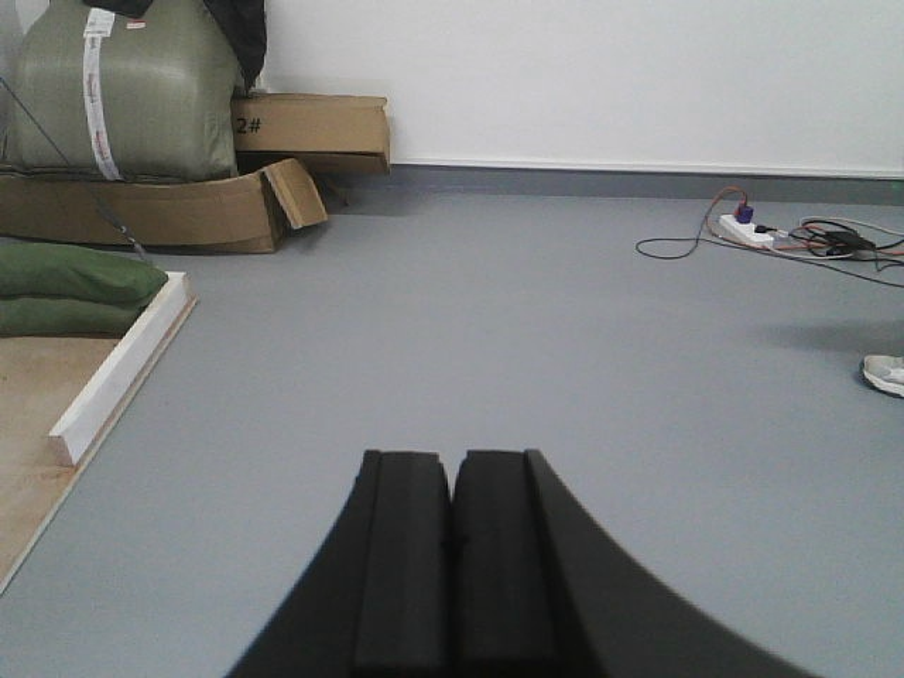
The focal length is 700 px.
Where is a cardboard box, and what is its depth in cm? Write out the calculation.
Location: (334, 133)
Edges: (311, 95), (311, 171)
Size in pixels = 171 - 95 = 76 px
Real size: about 25.3 cm
Depth = focal length * real size / size in pixels = 700 * 25.3 / 76 = 233.0 cm
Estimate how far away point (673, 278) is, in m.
2.104
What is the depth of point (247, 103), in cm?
228.6
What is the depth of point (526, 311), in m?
1.927
